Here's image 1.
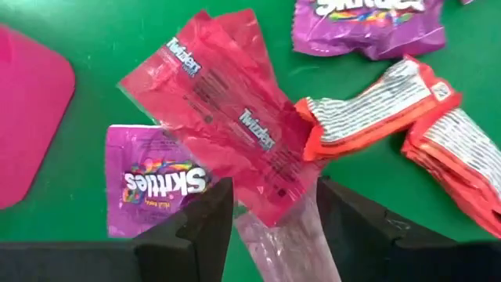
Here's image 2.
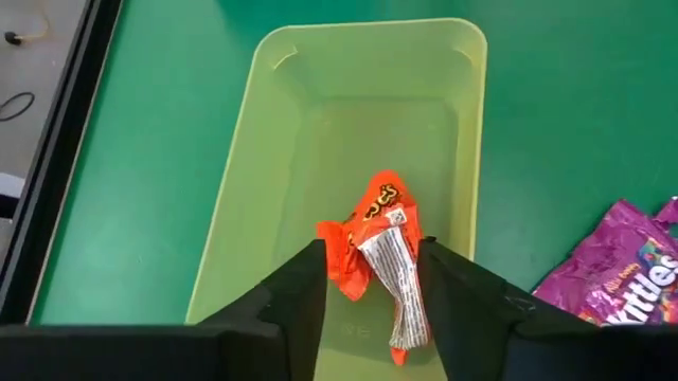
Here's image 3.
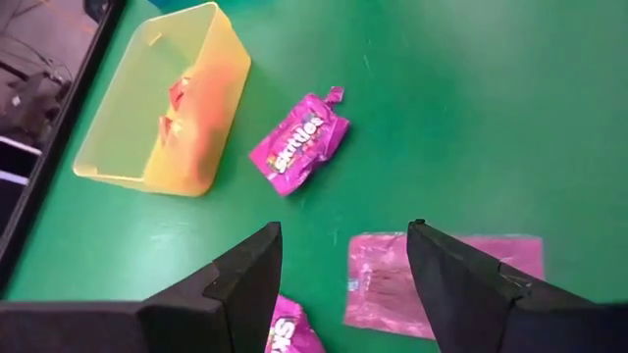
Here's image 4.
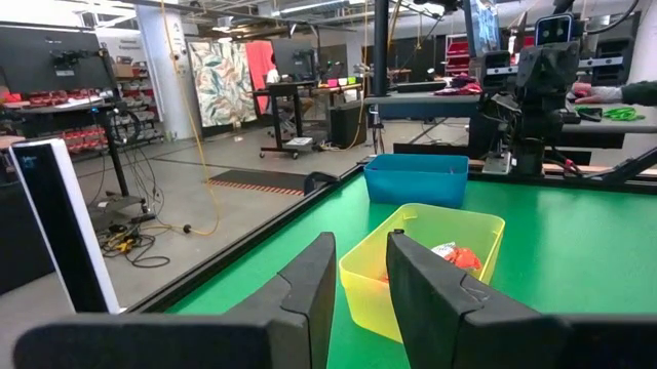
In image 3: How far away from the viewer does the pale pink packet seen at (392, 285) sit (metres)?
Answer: Around 0.201 m
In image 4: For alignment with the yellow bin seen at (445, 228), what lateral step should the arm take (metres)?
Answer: 0.136 m right
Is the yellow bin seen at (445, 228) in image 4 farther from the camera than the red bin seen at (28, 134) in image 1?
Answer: Yes
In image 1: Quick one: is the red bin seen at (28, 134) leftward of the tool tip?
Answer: Yes
